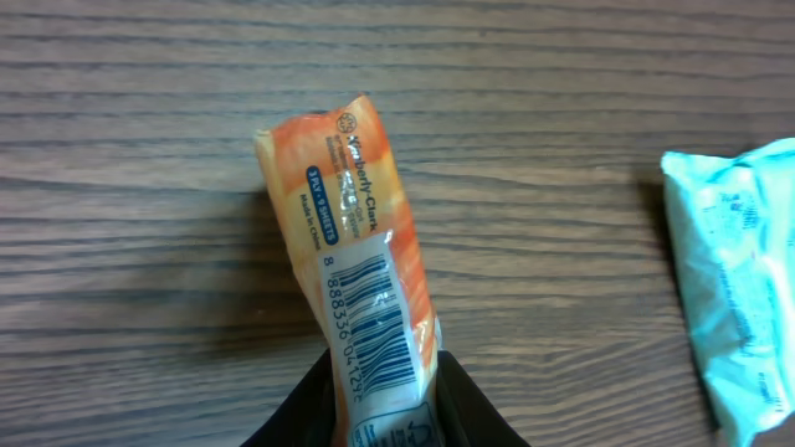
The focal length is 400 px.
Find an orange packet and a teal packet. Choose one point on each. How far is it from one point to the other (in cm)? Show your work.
Orange packet: at (324, 154), depth ≈ 7.8 cm
Teal packet: at (729, 196), depth ≈ 15.4 cm
Offset in the image plane ≈ 14.3 cm
Depth offset = 15.4 - 7.8 = 7.6 cm
Distance = sqrt(offset in the image plane^2 + depth offset^2) = sqrt(14.3^2 + 7.6^2) = 16.2 cm
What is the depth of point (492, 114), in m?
0.154
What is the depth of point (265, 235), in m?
0.127
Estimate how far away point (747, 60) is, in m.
0.198
